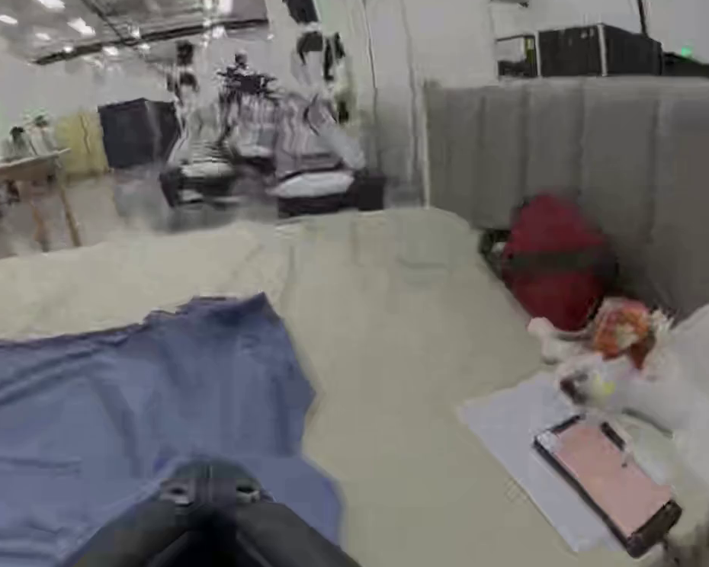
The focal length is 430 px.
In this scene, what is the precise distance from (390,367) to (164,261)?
63.8 cm

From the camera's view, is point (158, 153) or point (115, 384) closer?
point (115, 384)

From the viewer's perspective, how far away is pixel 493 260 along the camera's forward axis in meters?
0.816

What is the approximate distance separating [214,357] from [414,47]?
131.43 inches

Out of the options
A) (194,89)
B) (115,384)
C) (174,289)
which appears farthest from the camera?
(194,89)

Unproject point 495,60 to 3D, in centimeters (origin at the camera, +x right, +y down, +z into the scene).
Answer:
(96.3, -133.4, 244.2)

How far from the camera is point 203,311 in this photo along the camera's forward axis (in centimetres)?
58.6

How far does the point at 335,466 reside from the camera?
0.391m

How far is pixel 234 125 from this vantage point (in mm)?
4916

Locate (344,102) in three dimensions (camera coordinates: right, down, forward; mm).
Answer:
(-11, -1156, 2666)

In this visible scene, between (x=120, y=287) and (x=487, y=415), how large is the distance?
71.5cm

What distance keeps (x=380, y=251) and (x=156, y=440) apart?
660 mm

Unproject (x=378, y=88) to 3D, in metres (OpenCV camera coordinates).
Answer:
(0.320, -1.847, 3.961)

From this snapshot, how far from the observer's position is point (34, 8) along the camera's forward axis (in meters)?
5.212

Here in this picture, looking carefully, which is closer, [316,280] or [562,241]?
[562,241]

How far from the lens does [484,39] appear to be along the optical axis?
7.960 feet

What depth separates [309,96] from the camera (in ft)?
7.841

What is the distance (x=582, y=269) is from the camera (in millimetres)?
588

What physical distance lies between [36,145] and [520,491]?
7.242 meters

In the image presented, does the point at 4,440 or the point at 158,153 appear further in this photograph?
the point at 158,153

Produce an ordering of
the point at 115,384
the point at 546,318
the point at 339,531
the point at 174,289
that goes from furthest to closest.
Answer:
the point at 174,289
the point at 546,318
the point at 115,384
the point at 339,531

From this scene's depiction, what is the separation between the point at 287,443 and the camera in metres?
0.408

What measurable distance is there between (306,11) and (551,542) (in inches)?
111.92
